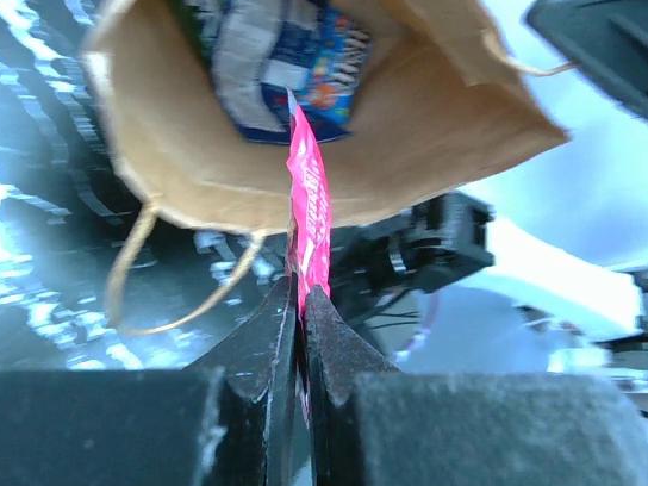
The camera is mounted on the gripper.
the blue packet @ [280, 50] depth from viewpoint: 46cm
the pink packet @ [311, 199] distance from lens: 14cm
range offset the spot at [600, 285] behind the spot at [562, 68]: 22cm
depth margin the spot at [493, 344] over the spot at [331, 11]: 19cm
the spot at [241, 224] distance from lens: 30cm
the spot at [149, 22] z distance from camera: 36cm
